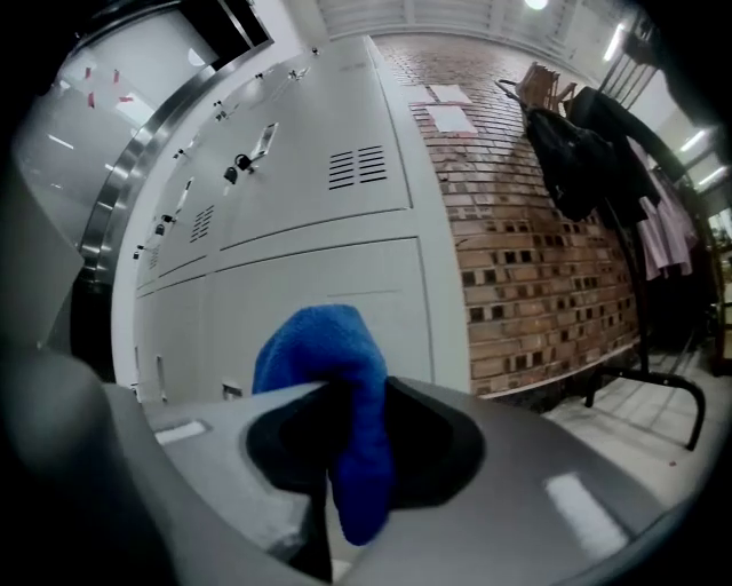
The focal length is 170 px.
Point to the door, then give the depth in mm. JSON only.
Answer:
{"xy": [320, 269], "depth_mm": 159}

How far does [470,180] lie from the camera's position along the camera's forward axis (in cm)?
57.9

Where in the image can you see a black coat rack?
[641,316]

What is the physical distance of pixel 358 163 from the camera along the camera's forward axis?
0.562ft

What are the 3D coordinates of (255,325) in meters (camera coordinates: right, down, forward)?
(-0.120, 0.036, 0.166)

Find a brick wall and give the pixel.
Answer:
(538, 228)

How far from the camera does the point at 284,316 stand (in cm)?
16.0

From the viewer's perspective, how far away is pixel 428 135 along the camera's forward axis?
654 millimetres

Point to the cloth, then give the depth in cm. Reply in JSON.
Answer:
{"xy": [366, 418], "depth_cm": 8.5}

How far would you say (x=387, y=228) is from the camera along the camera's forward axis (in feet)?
0.50

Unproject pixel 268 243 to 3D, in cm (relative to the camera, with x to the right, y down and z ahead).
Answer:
(-11.3, -5.6, 17.8)

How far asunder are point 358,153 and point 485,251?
55.5 centimetres

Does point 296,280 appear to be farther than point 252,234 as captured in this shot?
No

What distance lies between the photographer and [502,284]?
50.1cm

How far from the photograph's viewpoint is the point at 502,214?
533 mm

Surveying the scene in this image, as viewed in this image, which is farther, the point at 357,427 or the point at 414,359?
the point at 414,359

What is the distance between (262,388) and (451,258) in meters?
0.16

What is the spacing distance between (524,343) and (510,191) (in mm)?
607

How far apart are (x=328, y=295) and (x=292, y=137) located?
0.27 metres

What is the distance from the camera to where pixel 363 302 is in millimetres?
146

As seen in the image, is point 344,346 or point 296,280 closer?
point 344,346
